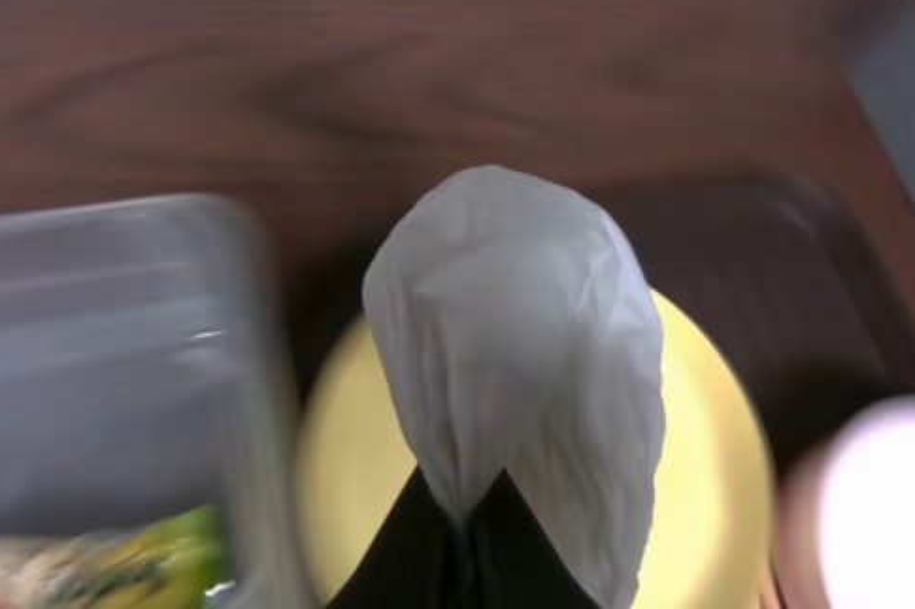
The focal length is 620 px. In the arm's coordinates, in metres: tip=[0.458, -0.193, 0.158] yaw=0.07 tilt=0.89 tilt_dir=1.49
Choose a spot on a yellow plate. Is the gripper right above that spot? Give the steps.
Yellow plate: at (714, 515)
Going straight down, the gripper lands at: (373, 520)
Offset right in the image: about 0.141 m
Offset up in the image: about 0.003 m
Image right, in the arm's axes = (cos(yaw), sin(yaw)) = (cos(0.07), sin(0.07)) = (0.998, 0.070)
Image up, in the arm's axes = (-sin(yaw), cos(yaw)) = (-0.070, 0.998)
Move = offset right * image right + offset up * image up = 0.141 * (0.998, 0.070) + 0.003 * (-0.070, 0.998) = (0.141, 0.013) m
New position = tip + move = (0.458, -0.193) + (0.141, 0.013) = (0.599, -0.180) m
Distance to move = sqrt(0.141^2 + 0.013^2) = 0.142 m
Lined up (within 0.02 m)? 0.142 >= 0.02, so no
